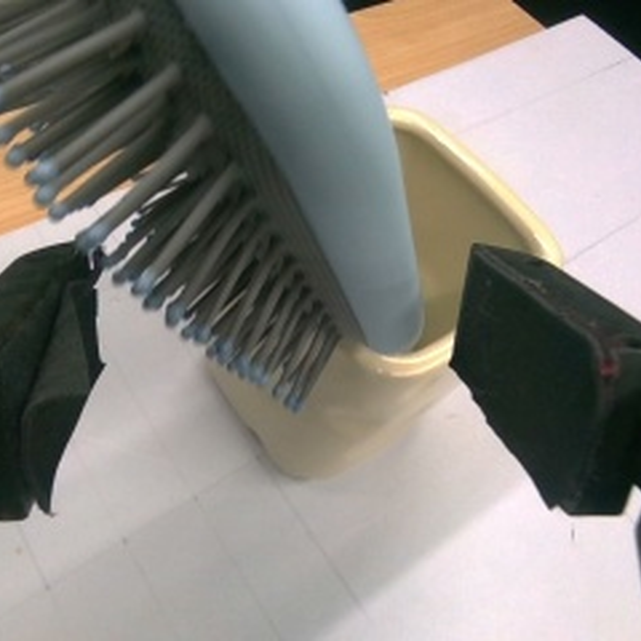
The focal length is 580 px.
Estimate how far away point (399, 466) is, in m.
0.24
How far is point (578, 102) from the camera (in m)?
0.38
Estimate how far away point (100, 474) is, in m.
0.23
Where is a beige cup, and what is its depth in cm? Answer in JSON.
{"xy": [375, 391], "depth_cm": 14.9}
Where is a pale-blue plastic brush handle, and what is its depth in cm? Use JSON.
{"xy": [281, 46], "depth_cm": 5.9}
